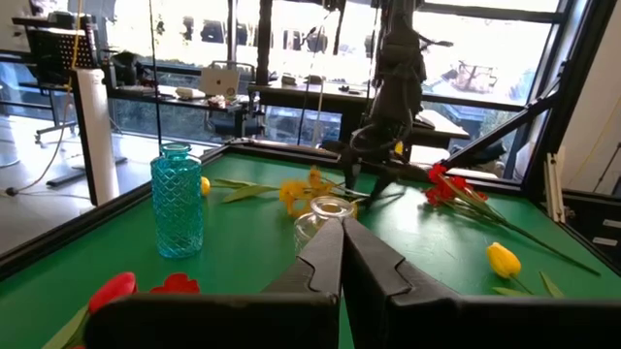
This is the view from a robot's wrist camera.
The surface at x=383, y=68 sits 49.5 cm from the camera.
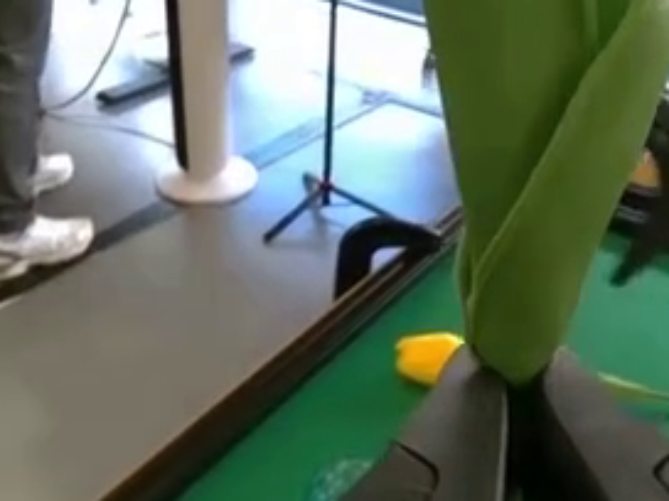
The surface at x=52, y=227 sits 212.6 cm from the camera.
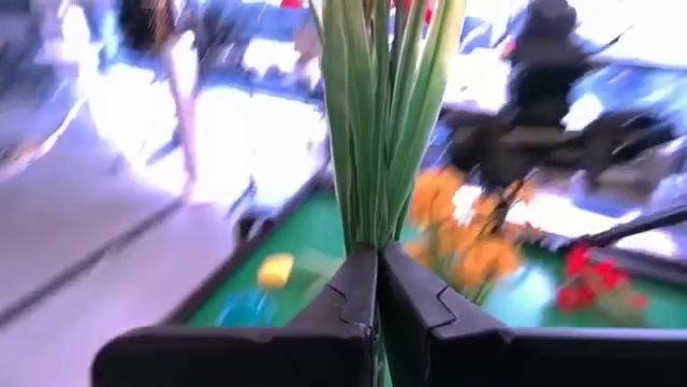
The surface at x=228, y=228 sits 207.7 cm from the camera.
